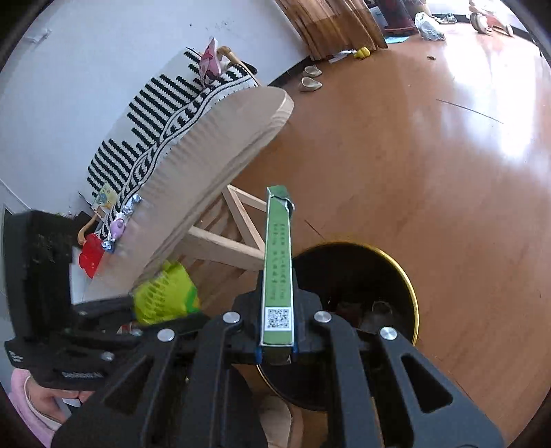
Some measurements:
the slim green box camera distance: 10.8 cm
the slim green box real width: 1.5 cm
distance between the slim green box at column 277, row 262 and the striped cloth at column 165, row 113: 172.4 cm
